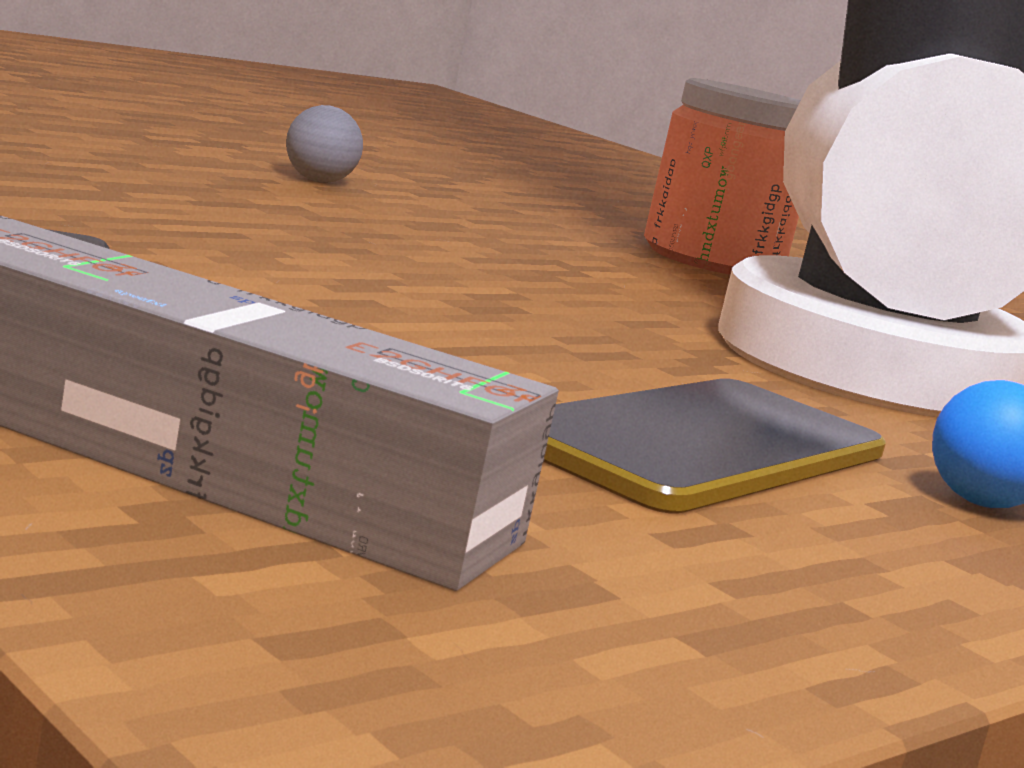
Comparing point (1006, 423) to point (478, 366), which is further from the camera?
point (1006, 423)

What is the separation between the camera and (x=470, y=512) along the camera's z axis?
375 mm

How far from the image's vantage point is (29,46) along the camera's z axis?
1219mm

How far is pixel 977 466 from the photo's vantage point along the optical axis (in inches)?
20.66

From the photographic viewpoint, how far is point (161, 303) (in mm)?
408

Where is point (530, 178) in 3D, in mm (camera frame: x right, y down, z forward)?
(13, -140, 1088)

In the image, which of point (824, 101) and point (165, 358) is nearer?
point (165, 358)

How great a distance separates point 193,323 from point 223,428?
0.03 metres

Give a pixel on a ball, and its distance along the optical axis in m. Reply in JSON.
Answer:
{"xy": [983, 444], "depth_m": 0.523}

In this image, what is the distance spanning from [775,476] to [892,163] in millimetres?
185

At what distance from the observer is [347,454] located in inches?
15.16

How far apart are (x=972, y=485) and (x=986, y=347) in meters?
0.14

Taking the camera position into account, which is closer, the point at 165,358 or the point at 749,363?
the point at 165,358

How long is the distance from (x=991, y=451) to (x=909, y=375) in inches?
5.01

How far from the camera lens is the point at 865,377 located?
649 millimetres

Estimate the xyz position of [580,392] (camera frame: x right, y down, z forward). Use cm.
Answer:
(2.5, 0.3, 57.9)

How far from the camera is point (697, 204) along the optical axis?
872mm

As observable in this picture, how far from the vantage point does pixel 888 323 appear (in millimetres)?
645
